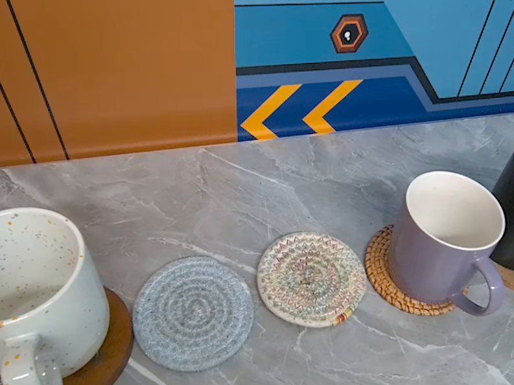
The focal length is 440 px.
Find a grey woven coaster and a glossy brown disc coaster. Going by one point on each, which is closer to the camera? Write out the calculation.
Grey woven coaster: at (194, 303), depth ≈ 39.0 cm
Glossy brown disc coaster: at (87, 384), depth ≈ 33.4 cm
Comparison: 33.4 < 39.0
Answer: glossy brown disc coaster
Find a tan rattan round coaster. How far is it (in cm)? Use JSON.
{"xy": [376, 251], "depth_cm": 45.5}
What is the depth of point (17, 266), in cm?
33.2
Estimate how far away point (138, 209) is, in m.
0.459
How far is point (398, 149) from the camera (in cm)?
56.9
